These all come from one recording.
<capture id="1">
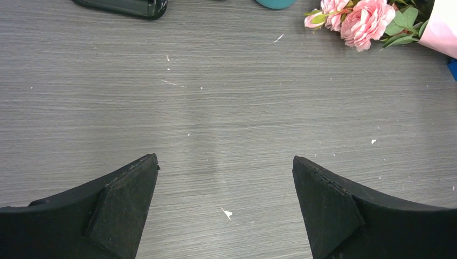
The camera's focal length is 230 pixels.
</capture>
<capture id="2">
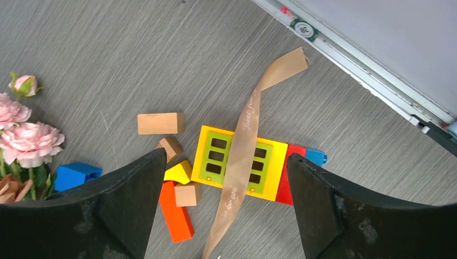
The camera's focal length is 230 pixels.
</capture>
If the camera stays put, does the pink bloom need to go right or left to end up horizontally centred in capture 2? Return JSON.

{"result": "right"}

